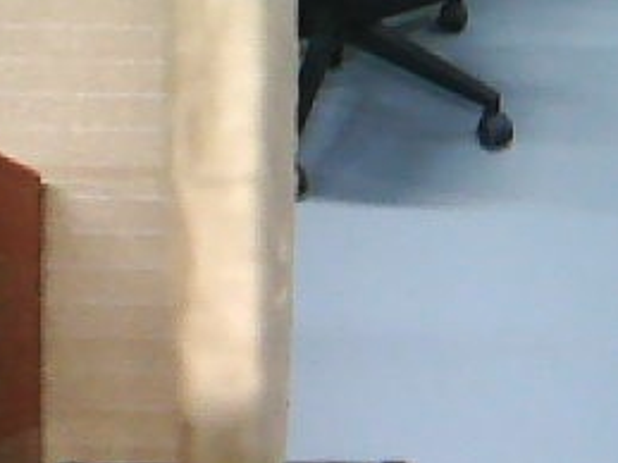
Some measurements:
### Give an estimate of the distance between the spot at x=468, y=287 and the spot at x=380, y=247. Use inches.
Taking depth into account, the spot at x=468, y=287 and the spot at x=380, y=247 are 4.9 inches apart.

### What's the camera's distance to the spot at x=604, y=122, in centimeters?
From where the picture was taken, the spot at x=604, y=122 is about 170.5 centimeters away.

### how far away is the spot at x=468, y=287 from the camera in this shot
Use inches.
The distance between the lens and the spot at x=468, y=287 is 58.9 inches.

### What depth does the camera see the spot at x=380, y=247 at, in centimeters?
The spot at x=380, y=247 appears at a camera distance of 153.5 centimeters.

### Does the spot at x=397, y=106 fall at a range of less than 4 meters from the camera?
yes

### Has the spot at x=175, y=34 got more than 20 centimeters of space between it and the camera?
no

